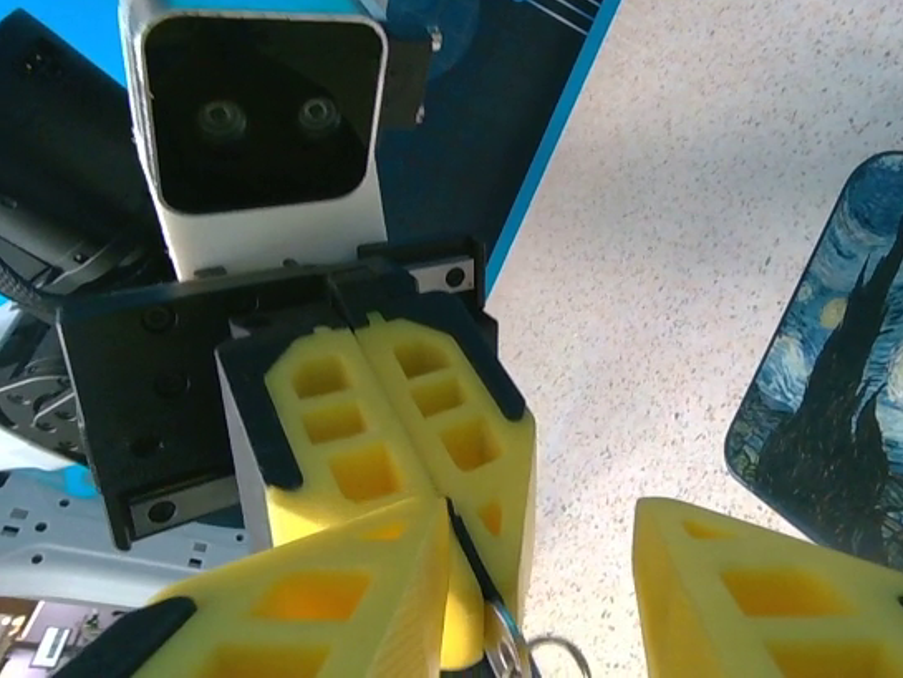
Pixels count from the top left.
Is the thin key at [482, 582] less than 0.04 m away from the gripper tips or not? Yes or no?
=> Yes
